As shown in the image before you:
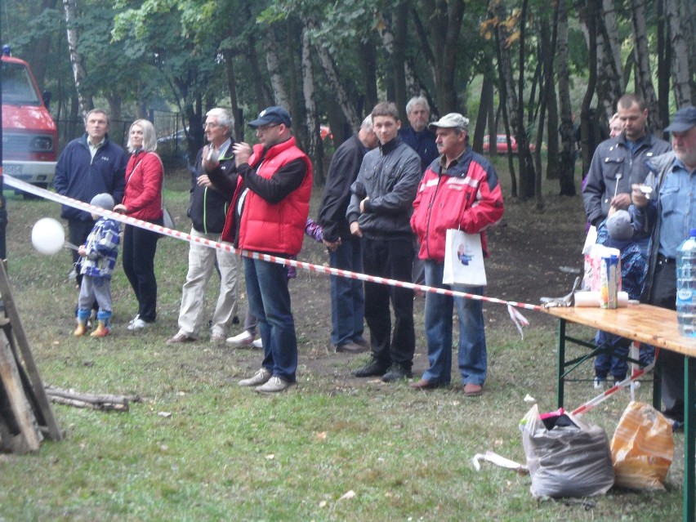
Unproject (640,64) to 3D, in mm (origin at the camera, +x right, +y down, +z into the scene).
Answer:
(4657, -3139, 15391)

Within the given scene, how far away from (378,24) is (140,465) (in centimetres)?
1106

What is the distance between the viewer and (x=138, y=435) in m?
5.99

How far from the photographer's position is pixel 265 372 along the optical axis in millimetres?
7684

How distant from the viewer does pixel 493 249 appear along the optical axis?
16.1 m

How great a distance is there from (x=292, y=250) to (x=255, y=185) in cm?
58

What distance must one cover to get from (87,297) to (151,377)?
6.87 ft

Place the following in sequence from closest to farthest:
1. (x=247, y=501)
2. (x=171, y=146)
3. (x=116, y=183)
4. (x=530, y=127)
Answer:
(x=247, y=501) → (x=116, y=183) → (x=530, y=127) → (x=171, y=146)

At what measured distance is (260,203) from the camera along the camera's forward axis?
288 inches

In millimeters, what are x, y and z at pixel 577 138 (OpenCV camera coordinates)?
(5976, -3196, 25172)

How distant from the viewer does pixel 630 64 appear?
26.2 metres

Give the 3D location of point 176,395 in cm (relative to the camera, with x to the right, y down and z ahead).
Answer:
(-129, 101, 723)

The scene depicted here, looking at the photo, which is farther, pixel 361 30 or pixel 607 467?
pixel 361 30

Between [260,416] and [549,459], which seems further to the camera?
[260,416]

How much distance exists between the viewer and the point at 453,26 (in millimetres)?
15484

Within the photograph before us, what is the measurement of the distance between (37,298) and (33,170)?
8195 millimetres

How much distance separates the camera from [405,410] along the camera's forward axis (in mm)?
6934

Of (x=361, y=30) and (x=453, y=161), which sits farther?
(x=361, y=30)

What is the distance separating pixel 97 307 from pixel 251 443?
4902mm

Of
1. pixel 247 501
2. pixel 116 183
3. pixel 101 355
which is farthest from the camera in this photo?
pixel 116 183

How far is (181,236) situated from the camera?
875 centimetres

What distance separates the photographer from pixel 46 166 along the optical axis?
64.0 feet

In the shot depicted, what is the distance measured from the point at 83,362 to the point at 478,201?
12.2ft
